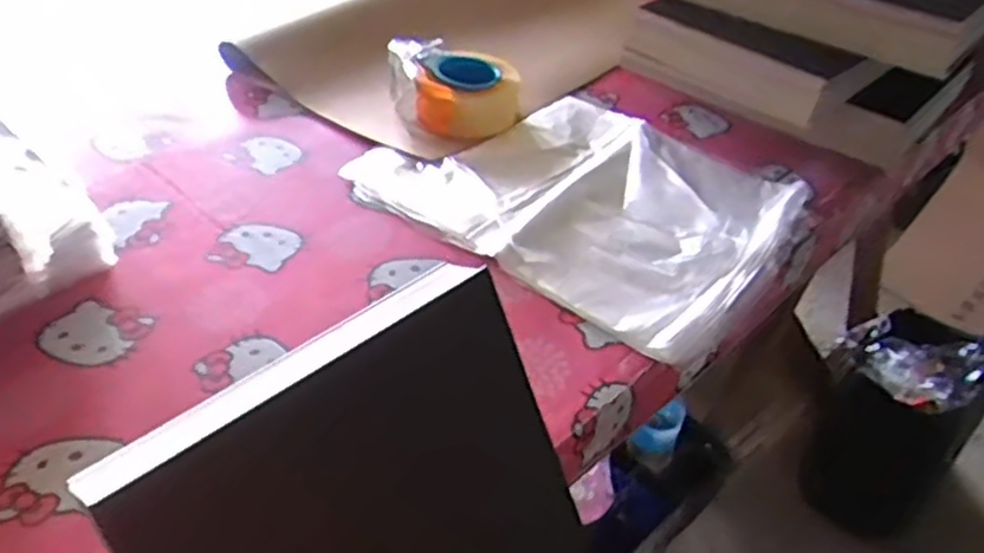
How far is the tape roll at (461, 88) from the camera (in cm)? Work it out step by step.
Opposite edges: (390, 90), (520, 90)
Actual size ≈ 15.6 cm
Apparent size = 520 - 390 = 130 px
Focal length ≈ 790 px
Depth = focal length · actual size / apparent size = 790 · 15.6 / 130 = 94.8 cm
